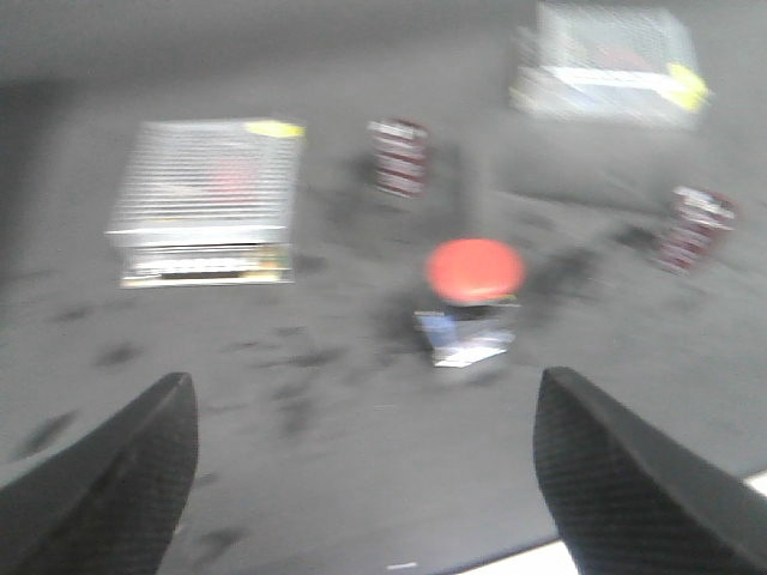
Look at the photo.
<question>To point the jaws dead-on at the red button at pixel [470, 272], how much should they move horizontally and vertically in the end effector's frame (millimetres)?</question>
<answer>55 right / 46 down</answer>
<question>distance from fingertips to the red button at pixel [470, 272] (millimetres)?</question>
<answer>194</answer>
